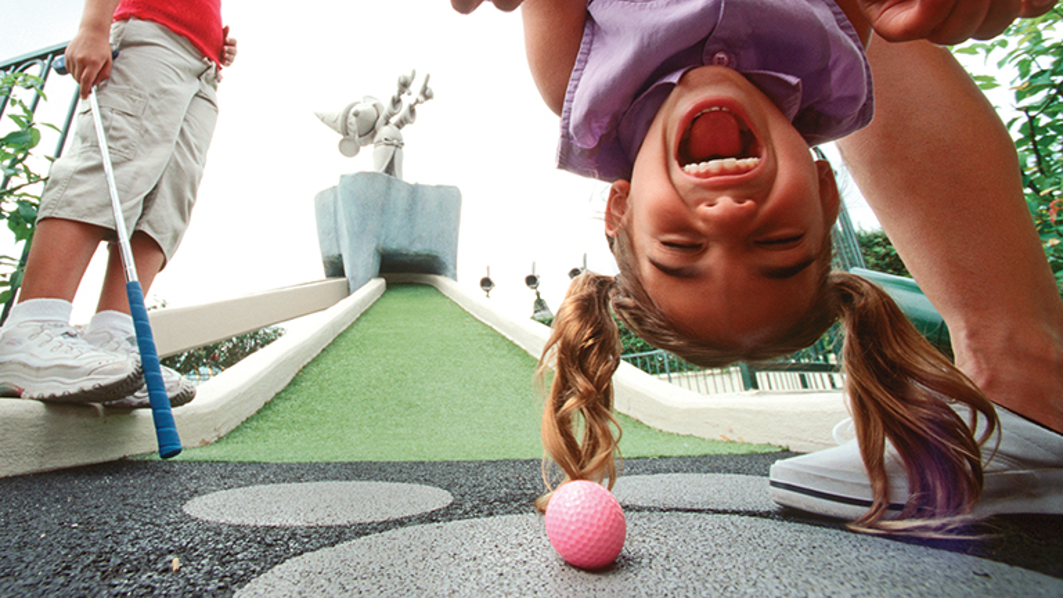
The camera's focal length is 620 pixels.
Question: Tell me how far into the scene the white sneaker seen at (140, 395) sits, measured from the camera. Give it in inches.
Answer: Depth: 41.8 inches.

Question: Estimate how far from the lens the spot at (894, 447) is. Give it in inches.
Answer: Approximately 29.0 inches.

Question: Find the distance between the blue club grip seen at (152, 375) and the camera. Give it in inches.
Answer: Depth: 32.5 inches.

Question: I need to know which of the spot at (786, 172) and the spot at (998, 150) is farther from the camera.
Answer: The spot at (998, 150), it's more distant.

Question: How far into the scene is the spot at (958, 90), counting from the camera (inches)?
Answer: Close to 31.1 inches.

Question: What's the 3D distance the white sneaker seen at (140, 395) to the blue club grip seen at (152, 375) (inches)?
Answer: Best guess: 11.6 inches.

